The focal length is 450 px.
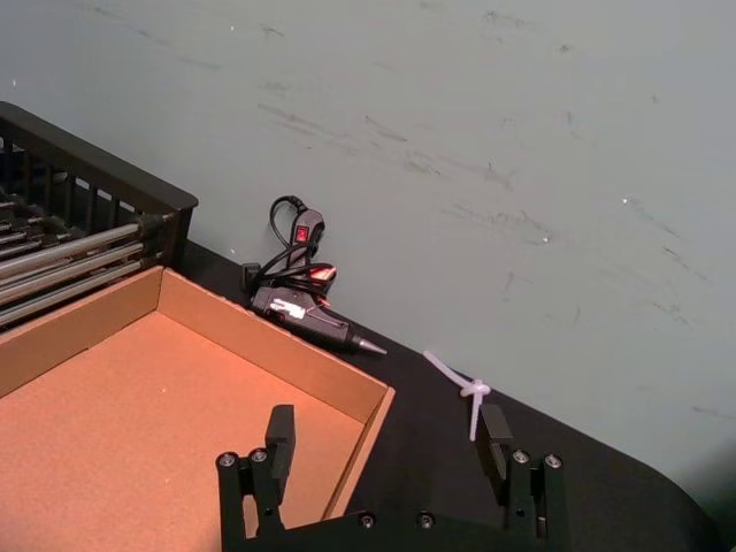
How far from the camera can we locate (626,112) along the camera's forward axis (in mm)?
315

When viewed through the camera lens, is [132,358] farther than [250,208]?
No

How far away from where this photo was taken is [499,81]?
333mm

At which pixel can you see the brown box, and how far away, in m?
[127,404], 0.276 m

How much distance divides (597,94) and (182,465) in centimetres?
36.2

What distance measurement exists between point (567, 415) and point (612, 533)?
10.7cm

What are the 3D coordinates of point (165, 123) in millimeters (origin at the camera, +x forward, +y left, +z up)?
(437, 200, 155)

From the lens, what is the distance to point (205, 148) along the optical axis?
43.3 cm

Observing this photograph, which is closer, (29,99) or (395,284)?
(395,284)

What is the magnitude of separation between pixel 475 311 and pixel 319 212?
0.540 ft

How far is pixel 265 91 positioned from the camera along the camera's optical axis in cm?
39.3

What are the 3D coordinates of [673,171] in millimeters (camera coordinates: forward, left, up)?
(320, -216, 79)

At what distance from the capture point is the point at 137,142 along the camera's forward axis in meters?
0.456

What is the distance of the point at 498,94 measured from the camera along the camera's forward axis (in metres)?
0.336

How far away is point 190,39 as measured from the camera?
39.9cm

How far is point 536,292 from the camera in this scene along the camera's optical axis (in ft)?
1.252

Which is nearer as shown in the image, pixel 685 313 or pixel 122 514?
pixel 122 514

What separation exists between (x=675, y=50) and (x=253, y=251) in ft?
1.236
